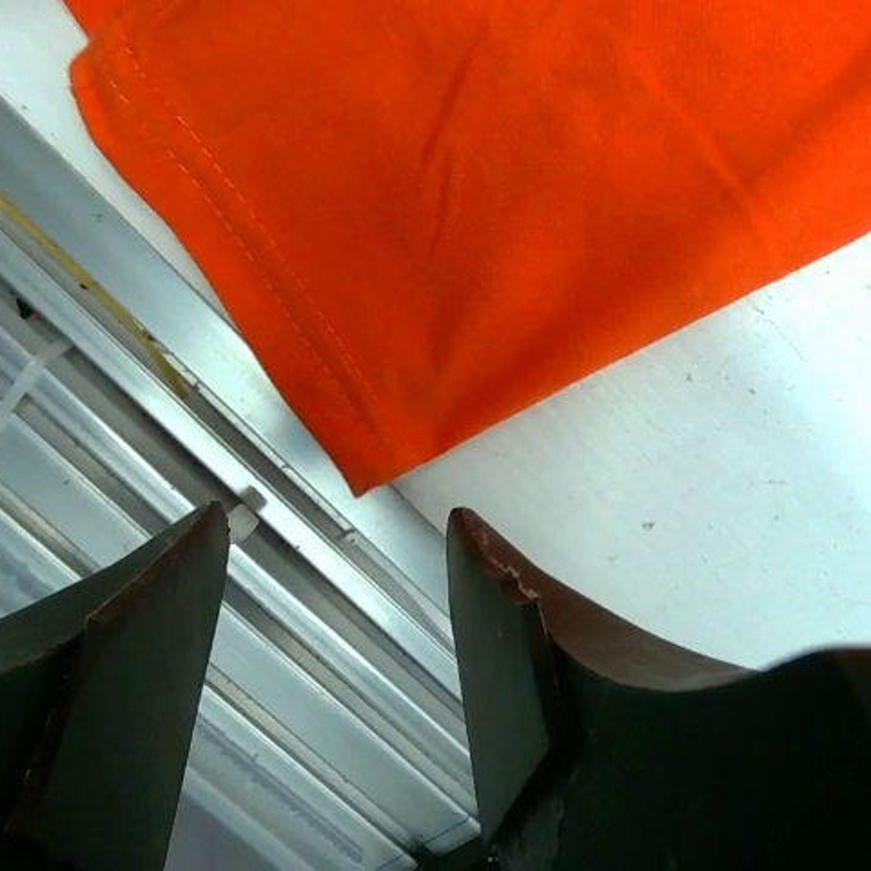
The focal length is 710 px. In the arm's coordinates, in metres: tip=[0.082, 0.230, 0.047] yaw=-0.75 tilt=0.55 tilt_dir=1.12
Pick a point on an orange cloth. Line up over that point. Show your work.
Orange cloth: at (447, 204)
Where the gripper would land: (354, 486)
Error right in the picture ≈ 0.019 m
Error up in the picture ≈ 0.064 m
Picture right, in the arm's axes = (cos(yaw), sin(yaw)) = (cos(-0.75), sin(-0.75)) = (0.732, -0.682)
Picture up, in the arm's axes = (-sin(yaw), cos(yaw)) = (0.682, 0.732)
Move = error right · picture right + error up · picture up = 0.019 · (0.732, -0.682) + 0.064 · (0.682, 0.732) = (0.058, 0.034) m
New position = tip + move = (0.082, 0.230) + (0.058, 0.034) = (0.140, 0.264) m
Length of the move = √(0.058² + 0.034²) = 0.067 m
Lined up before the move (within 0.02 m)? 0.067 ≥ 0.02, so no
